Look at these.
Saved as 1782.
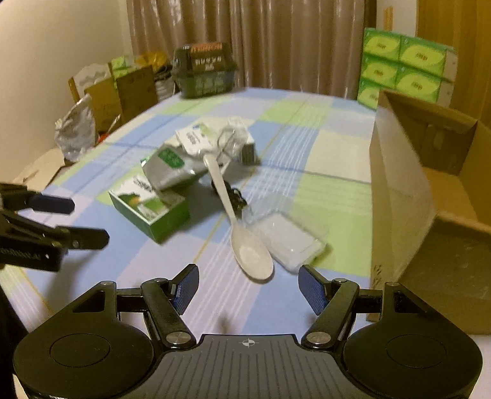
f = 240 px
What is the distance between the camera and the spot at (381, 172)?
25.2 cm.
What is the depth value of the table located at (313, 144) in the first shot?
41.8 cm.
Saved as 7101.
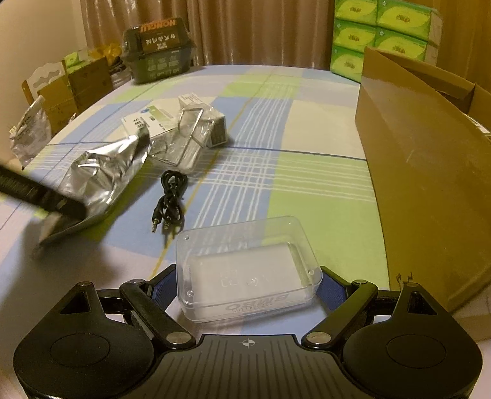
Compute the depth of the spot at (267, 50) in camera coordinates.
125.3 cm.
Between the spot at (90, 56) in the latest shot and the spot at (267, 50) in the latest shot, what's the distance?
107.5 cm.
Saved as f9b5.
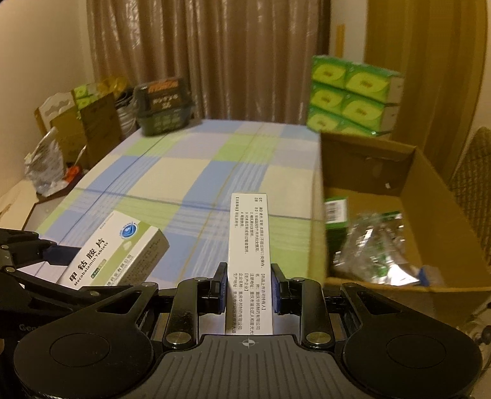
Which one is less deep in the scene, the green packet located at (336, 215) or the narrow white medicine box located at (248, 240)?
The narrow white medicine box.
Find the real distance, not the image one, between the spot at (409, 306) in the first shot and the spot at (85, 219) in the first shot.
37.1 cm.
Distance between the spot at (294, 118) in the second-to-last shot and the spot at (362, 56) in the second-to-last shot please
32.2 cm.
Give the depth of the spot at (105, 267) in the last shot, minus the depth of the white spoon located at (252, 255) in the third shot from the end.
-5.8 cm.
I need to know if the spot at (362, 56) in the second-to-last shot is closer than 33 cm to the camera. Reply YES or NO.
NO.
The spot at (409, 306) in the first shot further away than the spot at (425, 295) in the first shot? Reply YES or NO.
NO.
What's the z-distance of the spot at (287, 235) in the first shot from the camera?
25.8 cm.
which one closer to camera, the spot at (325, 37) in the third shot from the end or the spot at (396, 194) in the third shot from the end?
The spot at (396, 194) in the third shot from the end.
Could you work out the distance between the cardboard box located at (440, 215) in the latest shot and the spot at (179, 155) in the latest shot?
59.0 cm.
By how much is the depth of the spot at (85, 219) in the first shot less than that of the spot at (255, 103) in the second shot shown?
9.8 cm.
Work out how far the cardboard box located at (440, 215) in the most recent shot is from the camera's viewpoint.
27.5 cm.
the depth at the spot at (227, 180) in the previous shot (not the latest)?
24.5 cm.
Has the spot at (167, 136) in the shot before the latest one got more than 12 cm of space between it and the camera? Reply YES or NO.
YES.
